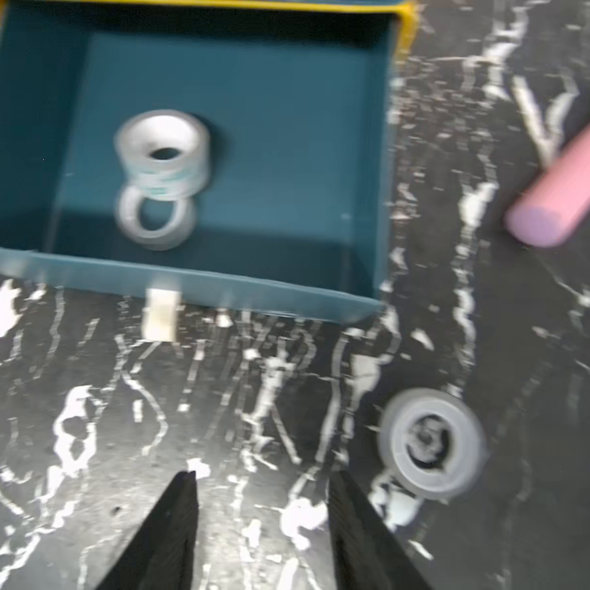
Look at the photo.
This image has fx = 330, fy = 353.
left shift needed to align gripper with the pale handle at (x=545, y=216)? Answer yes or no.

no

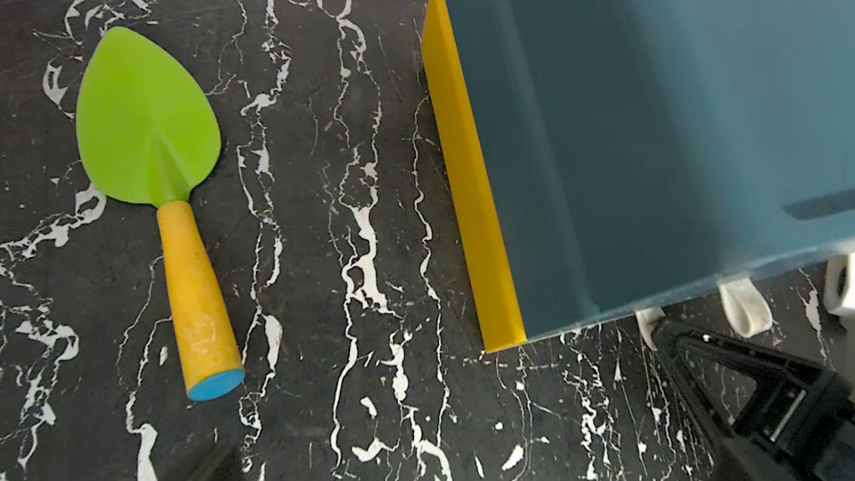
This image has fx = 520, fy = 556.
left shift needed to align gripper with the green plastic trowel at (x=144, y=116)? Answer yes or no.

yes

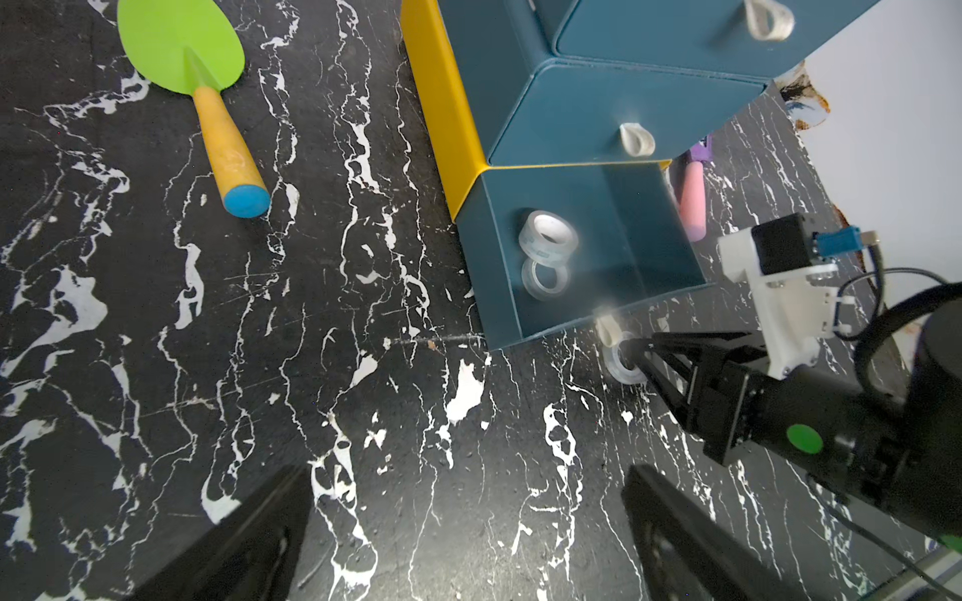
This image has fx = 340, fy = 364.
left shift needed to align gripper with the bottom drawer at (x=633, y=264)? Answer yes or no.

no

